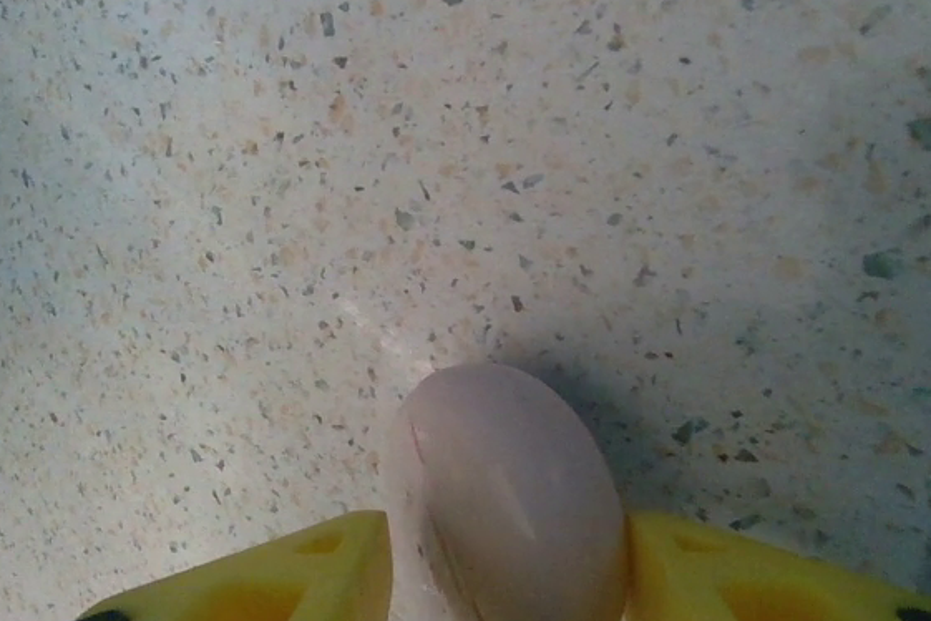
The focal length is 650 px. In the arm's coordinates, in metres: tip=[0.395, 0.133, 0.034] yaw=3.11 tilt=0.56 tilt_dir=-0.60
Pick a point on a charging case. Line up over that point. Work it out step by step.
Charging case: at (518, 535)
Spot straight below the gripper: (505, 542)
Offset right in the image ≈ 0.008 m
Offset up in the image ≈ 0.008 m
Image right, in the arm's axes = (cos(yaw), sin(yaw)) = (cos(3.11), sin(3.11)) = (-1.000, 0.032)
Image up, in the arm's axes = (-sin(yaw), cos(yaw)) = (-0.032, -1.000)
Move = offset right × image right + offset up × image up = 0.008 × (-1.000, 0.032) + 0.008 × (-0.032, -1.000) = (-0.008, -0.008) m
Target = tip + move = (0.395, 0.133) + (-0.008, -0.008) = (0.387, 0.125) m
Length of the move = √((-0.008)² + (-0.008)²) = 0.011 m
Lined up before moving (within 0.02 m)? 0.011 < 0.02, so yes
